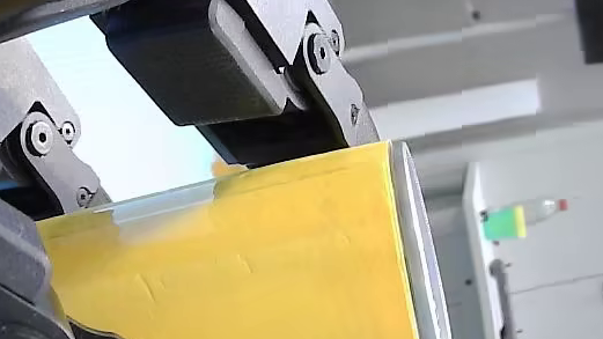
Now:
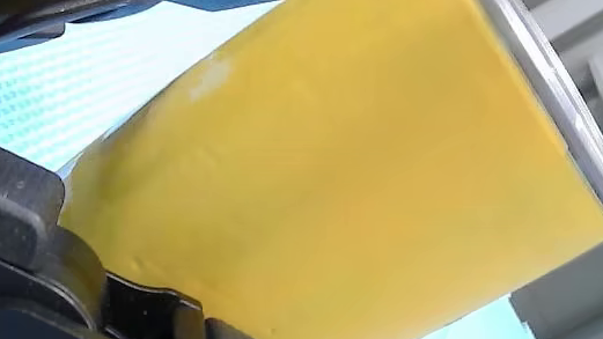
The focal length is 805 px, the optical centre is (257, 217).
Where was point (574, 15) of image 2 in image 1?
[472, 116]
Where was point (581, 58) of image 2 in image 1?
[463, 159]
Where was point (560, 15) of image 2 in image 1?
[458, 111]
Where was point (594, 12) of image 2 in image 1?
[494, 119]
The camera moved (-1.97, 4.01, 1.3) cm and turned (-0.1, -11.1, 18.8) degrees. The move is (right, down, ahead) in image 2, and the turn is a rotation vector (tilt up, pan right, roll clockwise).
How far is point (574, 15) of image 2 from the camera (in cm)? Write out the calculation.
Match in image 1: (472, 116)
Lens distortion: too large to triangulate
Depth ≈ 238.3 cm
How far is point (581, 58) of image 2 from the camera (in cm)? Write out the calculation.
Match in image 1: (463, 159)
Lens distortion: too large to triangulate
Depth ≈ 219.7 cm
